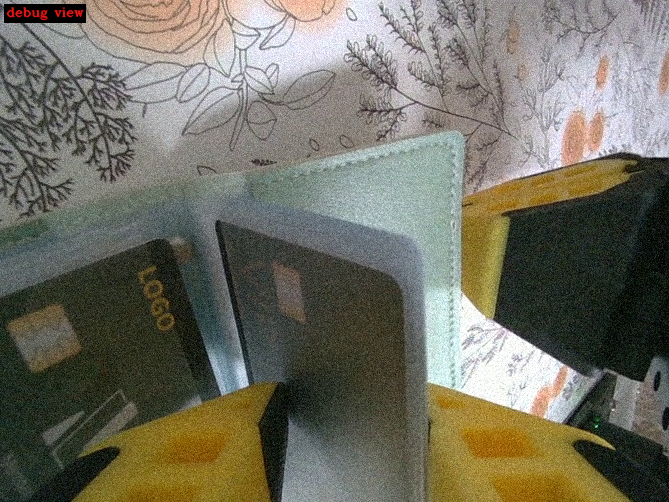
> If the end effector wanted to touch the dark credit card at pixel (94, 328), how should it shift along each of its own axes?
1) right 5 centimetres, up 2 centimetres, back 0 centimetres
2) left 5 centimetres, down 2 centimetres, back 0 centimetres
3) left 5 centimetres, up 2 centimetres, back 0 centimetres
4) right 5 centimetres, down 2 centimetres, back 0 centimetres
3)
